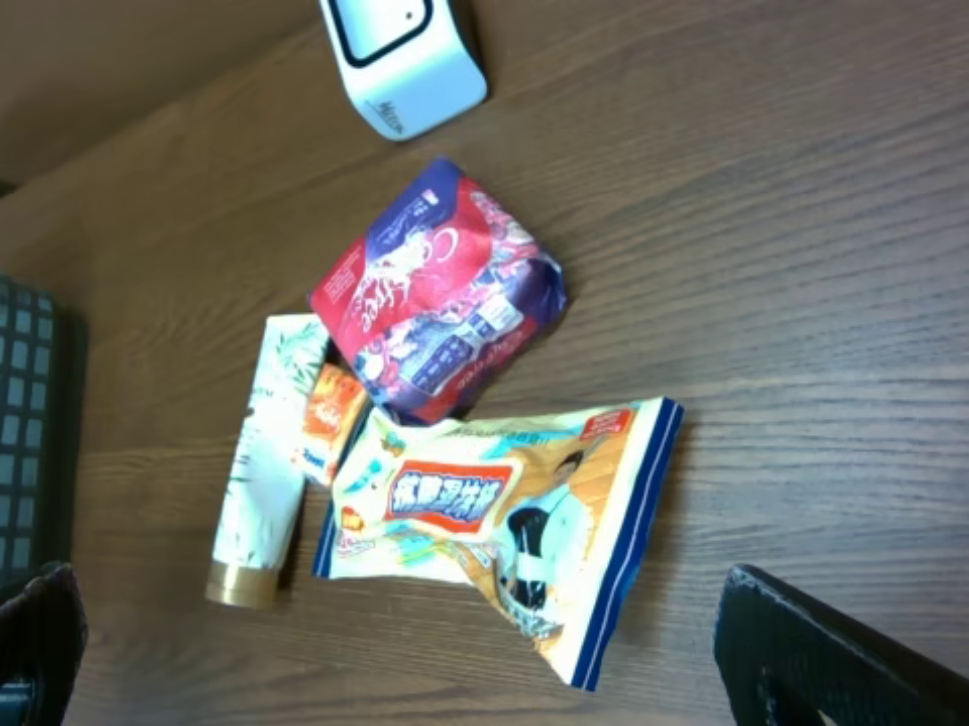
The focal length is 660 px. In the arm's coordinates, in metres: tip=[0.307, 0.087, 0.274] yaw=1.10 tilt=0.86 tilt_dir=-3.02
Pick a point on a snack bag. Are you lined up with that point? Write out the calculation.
Snack bag: pixel (503, 505)
Spot straight below the gripper: (707, 551)
Offset right in the picture ≈ -0.081 m
Offset up in the picture ≈ 0.022 m
Picture right, in the arm's axes = (cos(yaw), sin(yaw)) = (cos(1.10), sin(1.10)) = (0.454, 0.891)
Picture up, in the arm's axes = (-sin(yaw), cos(yaw)) = (-0.891, 0.454)
Move = offset right × picture right + offset up × picture up = -0.081 × (0.454, 0.891) + 0.022 × (-0.891, 0.454) = (-0.056, -0.062) m
New position = tip + move = (0.307, 0.087) + (-0.056, -0.062) = (0.251, 0.025) m
Distance to move = √((-0.056)² + (-0.062)²) = 0.084 m
Lined up (within 0.02 m)? 0.084 ≥ 0.02, so no
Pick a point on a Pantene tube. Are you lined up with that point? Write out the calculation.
Pantene tube: pixel (265, 487)
Spot straight below the gripper: (707, 551)
Offset right in the picture ≈ -0.271 m
Offset up in the picture ≈ 0.038 m
Picture right, in the arm's axes = (cos(yaw), sin(yaw)) = (cos(1.10), sin(1.10)) = (0.454, 0.891)
Picture up, in the arm's axes = (-sin(yaw), cos(yaw)) = (-0.891, 0.454)
Move = offset right × picture right + offset up × picture up = -0.271 × (0.454, 0.891) + 0.038 × (-0.891, 0.454) = (-0.157, -0.224) m
New position = tip + move = (0.307, 0.087) + (-0.157, -0.224) = (0.150, -0.137) m
Distance to move = √((-0.157)² + (-0.224)²) = 0.274 m
Lined up (within 0.02 m)? 0.274 ≥ 0.02, so no
